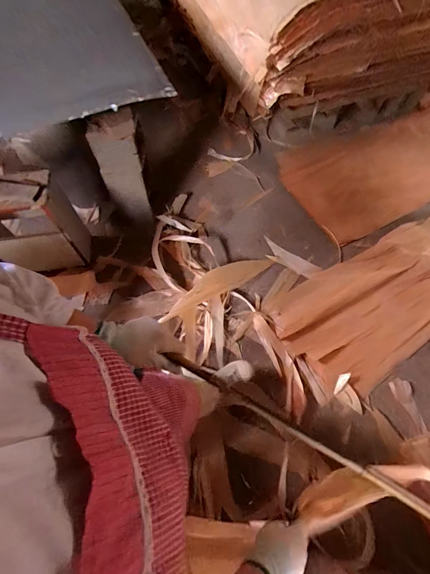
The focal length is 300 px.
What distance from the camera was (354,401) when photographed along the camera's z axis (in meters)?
1.334

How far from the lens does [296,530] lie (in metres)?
0.496

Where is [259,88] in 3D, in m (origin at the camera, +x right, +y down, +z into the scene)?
(0.256, -1.143, 1.716)

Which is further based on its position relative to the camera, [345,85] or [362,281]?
[345,85]

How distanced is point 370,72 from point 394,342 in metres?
1.710

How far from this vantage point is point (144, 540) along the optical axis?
0.825 ft

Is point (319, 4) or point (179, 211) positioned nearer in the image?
point (319, 4)

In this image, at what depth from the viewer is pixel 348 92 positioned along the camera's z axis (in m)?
1.961

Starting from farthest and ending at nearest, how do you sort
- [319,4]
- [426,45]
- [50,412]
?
[426,45]
[319,4]
[50,412]

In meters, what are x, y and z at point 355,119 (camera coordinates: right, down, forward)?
(1.080, -1.284, 2.282)

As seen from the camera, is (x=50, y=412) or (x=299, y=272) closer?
(x=50, y=412)

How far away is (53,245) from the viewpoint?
154.8cm

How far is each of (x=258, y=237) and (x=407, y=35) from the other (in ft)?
4.849

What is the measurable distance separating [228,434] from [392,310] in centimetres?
103.2

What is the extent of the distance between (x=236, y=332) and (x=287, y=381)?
0.325 m

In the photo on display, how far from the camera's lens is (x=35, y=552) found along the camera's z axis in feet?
0.623

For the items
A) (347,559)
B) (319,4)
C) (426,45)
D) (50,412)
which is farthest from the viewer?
(426,45)

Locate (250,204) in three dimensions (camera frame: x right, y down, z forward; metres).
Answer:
(0.244, -0.569, 2.054)

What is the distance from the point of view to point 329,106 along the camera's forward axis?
198.9 cm

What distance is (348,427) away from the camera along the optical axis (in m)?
1.291

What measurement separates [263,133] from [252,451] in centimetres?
204.3

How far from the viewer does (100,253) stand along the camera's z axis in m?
1.703

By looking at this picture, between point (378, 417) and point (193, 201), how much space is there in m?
1.627
